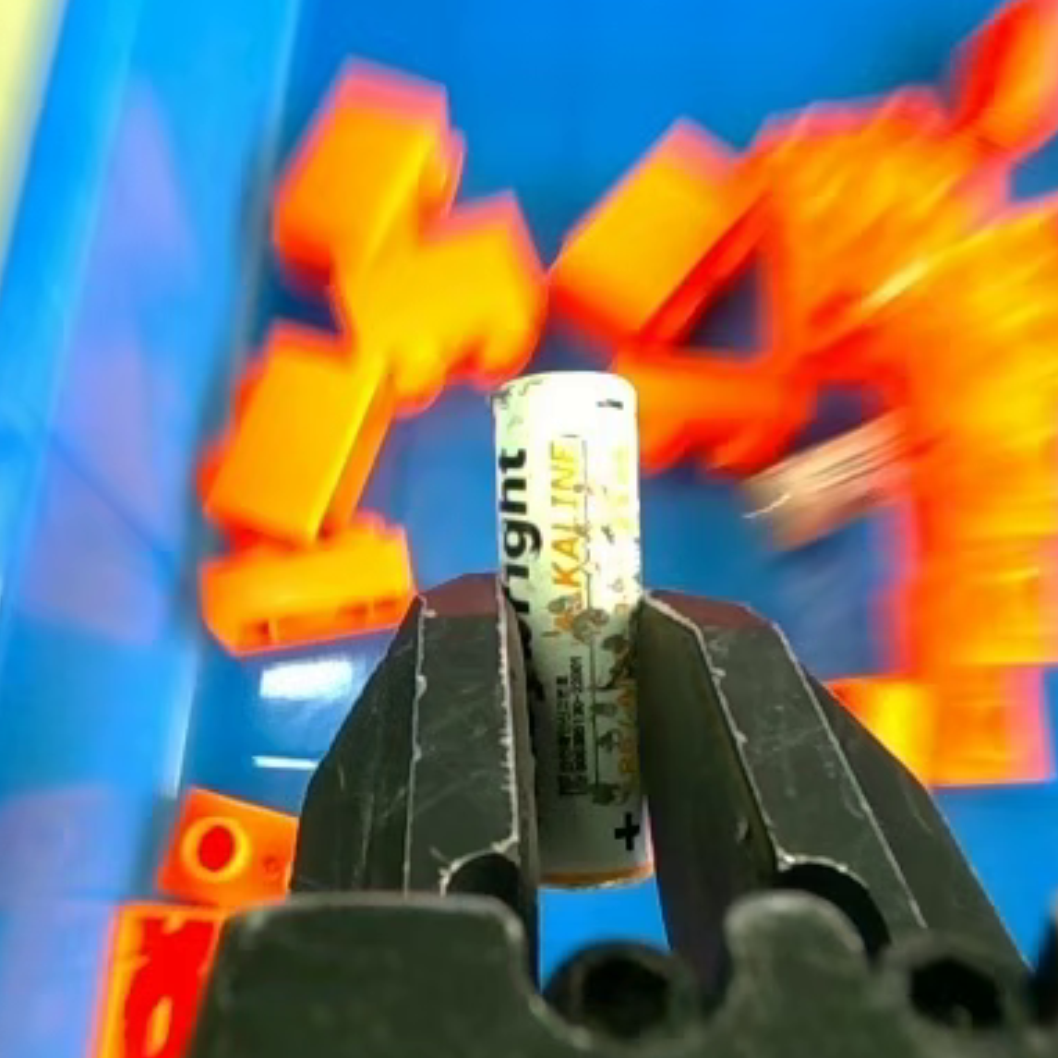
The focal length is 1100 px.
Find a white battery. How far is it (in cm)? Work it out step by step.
Pixel: (566, 427)
Endpoints: (564, 372), (579, 884)
Size in the image = sqrt((579 - 564)^2 + (884 - 372)^2) = 512 px
Real size ≈ 4.7 cm
Depth = focal length * real size / size in the image = 1100 * 4.7 / 512 = 10.1 cm
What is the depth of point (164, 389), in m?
0.166
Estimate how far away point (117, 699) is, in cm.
15.3
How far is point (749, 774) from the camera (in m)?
0.069
